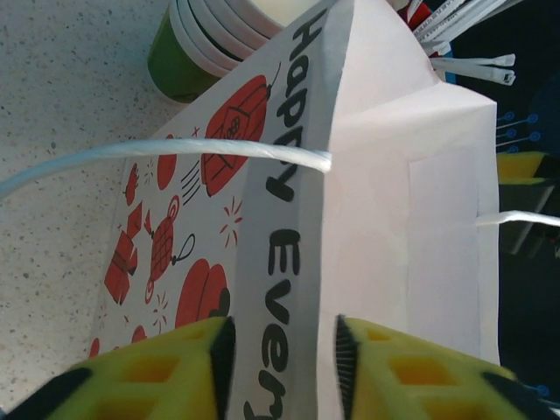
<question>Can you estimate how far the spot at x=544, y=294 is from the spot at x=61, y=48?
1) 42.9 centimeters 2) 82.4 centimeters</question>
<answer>2)</answer>
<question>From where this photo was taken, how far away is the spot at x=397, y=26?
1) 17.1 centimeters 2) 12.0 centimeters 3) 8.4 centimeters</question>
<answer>2)</answer>
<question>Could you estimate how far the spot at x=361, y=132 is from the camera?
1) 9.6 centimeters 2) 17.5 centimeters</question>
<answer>2)</answer>
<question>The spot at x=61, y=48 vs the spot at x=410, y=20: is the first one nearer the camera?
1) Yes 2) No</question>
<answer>1)</answer>
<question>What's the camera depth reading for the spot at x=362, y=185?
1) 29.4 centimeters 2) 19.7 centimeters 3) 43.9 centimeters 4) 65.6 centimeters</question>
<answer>2)</answer>
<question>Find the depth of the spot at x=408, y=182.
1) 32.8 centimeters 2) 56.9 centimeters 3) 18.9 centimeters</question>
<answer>3)</answer>
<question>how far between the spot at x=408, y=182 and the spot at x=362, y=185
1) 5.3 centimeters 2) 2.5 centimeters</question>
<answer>2)</answer>
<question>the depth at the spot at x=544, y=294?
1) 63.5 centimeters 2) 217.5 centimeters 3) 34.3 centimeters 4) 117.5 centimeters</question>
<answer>1)</answer>
